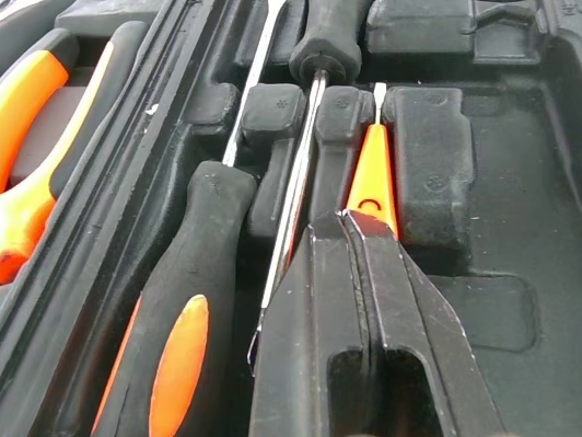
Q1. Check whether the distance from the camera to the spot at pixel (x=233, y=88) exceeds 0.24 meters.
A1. no

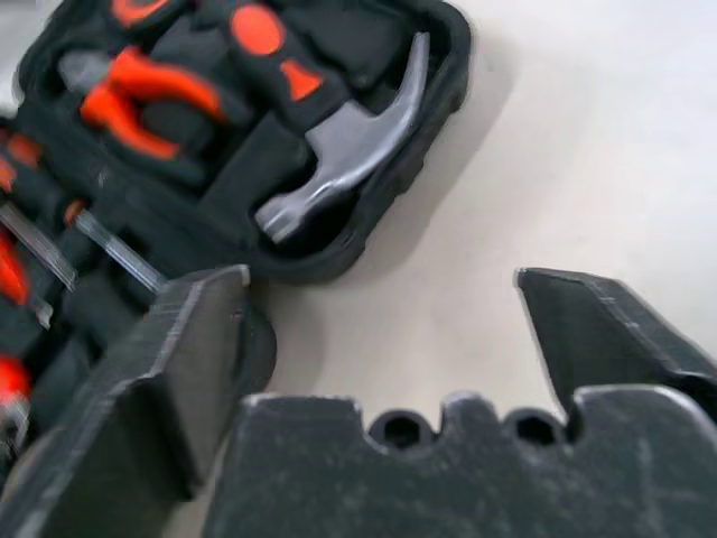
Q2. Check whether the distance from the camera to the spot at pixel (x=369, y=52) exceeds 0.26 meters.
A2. no

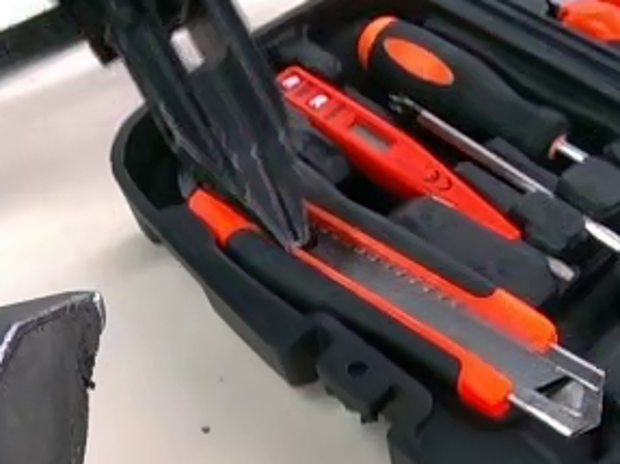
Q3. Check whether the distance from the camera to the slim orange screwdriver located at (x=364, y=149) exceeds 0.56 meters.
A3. no

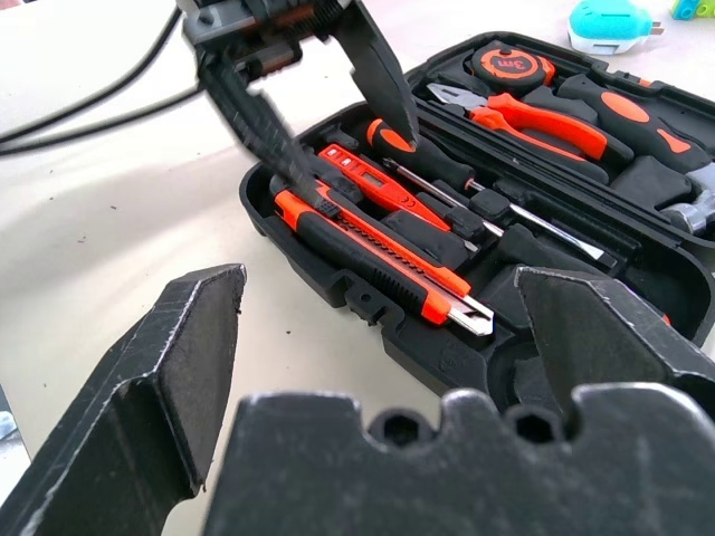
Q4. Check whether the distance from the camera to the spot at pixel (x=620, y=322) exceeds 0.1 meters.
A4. no

